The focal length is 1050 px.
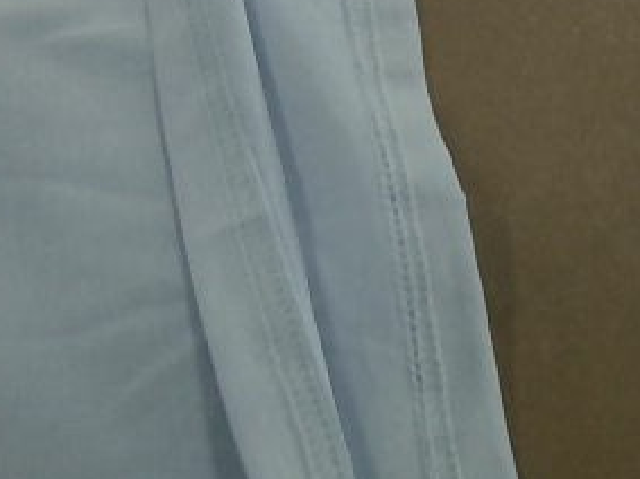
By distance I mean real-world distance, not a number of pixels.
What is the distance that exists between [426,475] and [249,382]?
0.137ft

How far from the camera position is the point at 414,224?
0.766ft

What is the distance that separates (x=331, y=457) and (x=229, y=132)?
0.082 metres

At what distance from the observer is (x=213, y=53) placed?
0.852 feet

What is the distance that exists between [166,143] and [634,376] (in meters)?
0.119

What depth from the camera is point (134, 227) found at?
0.789ft

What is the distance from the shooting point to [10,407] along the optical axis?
22.3 centimetres

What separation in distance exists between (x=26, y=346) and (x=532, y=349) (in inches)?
4.26

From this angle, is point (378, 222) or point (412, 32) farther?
point (412, 32)

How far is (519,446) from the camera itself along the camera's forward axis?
0.689ft

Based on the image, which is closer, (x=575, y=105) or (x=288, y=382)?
(x=288, y=382)

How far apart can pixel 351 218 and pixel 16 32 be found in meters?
0.101

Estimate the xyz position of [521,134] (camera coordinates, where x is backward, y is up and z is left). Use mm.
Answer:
(-245, 25, -48)

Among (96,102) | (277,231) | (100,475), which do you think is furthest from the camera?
(96,102)

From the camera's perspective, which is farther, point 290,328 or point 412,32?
point 412,32

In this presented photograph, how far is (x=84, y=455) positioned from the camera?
8.55 inches

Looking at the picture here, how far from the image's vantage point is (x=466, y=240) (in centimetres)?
23.1

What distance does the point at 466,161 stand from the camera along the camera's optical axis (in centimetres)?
24.3

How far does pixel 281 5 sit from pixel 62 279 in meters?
0.087

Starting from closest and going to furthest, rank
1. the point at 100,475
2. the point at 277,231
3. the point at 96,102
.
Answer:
the point at 100,475, the point at 277,231, the point at 96,102

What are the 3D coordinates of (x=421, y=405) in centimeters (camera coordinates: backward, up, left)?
(-21.4, -3.4, -2.1)

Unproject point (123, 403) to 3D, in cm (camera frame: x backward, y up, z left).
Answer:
(-22.1, -3.4, 4.1)

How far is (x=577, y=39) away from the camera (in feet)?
0.842
